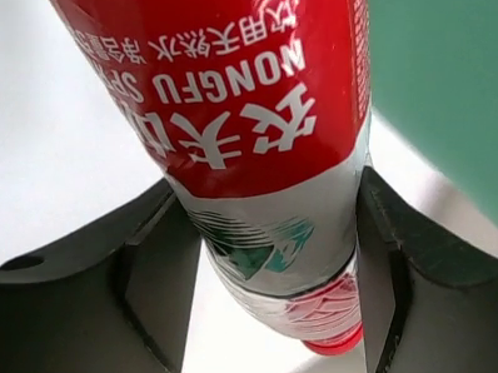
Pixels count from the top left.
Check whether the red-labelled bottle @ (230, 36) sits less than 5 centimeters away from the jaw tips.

No

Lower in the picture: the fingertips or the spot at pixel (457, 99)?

The fingertips

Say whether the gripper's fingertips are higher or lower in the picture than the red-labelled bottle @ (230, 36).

Lower

